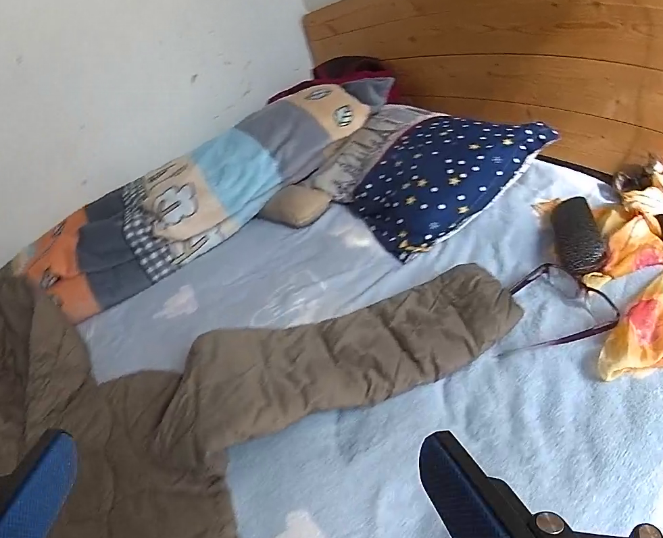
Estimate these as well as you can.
**Which object lies further away from the lens, the point at column 51, row 234 or the wooden headboard at column 559, row 48?**
The point at column 51, row 234

**Of the point at column 295, row 202 and the point at column 55, row 152, is the latter farther from the camera? Return a boolean.**
True

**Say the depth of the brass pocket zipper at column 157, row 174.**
No brass pocket zipper in this image

**Locate the dark case with one point.**
column 577, row 235

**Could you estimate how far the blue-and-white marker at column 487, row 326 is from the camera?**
Not in view

**depth from camera for the jacket at column 134, row 522**
0.285 m

**Where in the image do you see a star-print pillow, and how far from the camera (in m)?**
column 445, row 178, 0.613 m

